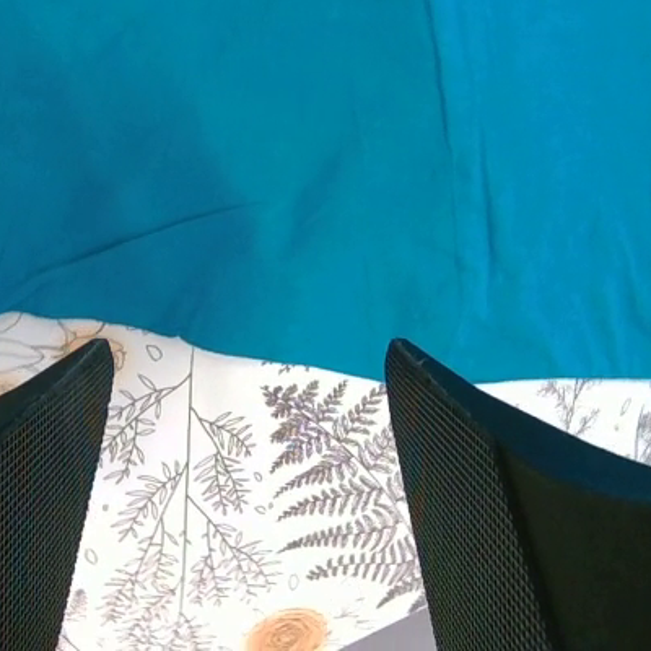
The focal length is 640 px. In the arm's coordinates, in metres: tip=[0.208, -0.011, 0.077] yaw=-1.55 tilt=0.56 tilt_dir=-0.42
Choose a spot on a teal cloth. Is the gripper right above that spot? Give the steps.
Teal cloth: at (287, 114)
Going straight down, the gripper lands at: (197, 253)
Offset right in the image ~ 0.030 m
Offset up in the image ~ 0.043 m
Image right, in the arm's axes = (cos(yaw), sin(yaw)) = (cos(-1.55), sin(-1.55)) = (0.021, -1.000)
Image up, in the arm's axes = (-sin(yaw), cos(yaw)) = (1.000, 0.021)
Move = offset right * image right + offset up * image up = 0.030 * (0.021, -1.000) + 0.043 * (1.000, 0.021) = (0.044, -0.029) m
New position = tip + move = (0.208, -0.011) + (0.044, -0.029) = (0.252, -0.040) m
Length of the move = sqrt(0.044**2 + (-0.029)**2) = 0.053 m
Lined up (within 0.02 m)? 0.053 >= 0.02, so no
